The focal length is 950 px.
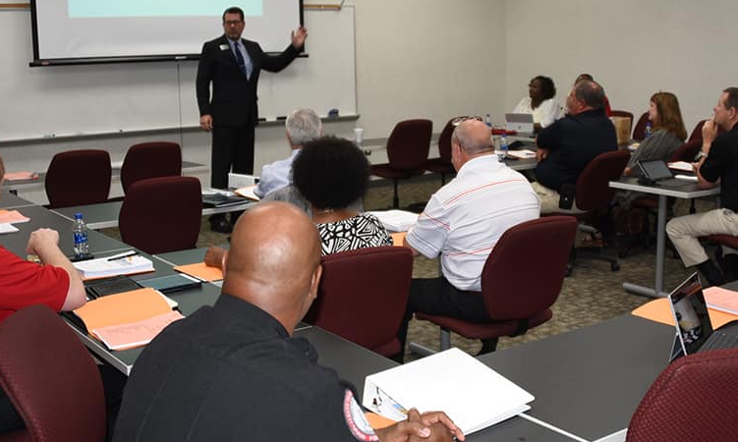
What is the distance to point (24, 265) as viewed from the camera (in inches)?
117

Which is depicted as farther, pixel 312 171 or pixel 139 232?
pixel 139 232

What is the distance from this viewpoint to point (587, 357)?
267cm

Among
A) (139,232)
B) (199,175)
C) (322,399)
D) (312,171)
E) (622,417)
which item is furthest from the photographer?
(199,175)

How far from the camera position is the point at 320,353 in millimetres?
2712

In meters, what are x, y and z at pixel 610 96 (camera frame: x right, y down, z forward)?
(2.64, -1.36, 10.20)

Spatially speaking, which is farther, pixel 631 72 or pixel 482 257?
pixel 631 72

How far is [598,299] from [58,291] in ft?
12.8

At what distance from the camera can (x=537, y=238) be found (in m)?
3.74

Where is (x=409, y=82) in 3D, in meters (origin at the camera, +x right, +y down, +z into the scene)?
(0.46, -1.58, 10.78)

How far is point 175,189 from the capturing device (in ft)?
16.6

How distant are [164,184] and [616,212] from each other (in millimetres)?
3898

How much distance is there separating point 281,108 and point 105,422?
7402 millimetres

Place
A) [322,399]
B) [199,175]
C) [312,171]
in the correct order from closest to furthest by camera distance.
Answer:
[322,399] < [312,171] < [199,175]

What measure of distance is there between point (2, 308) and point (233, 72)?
215 inches

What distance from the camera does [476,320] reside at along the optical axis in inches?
156

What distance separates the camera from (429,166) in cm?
883

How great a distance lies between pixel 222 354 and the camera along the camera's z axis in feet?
4.98

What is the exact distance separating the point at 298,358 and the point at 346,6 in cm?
892

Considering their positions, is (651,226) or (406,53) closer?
(651,226)

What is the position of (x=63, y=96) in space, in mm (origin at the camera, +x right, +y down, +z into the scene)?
(-2700, -1101, 8574)

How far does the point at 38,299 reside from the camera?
2.94m

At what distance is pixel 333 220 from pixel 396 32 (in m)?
7.32
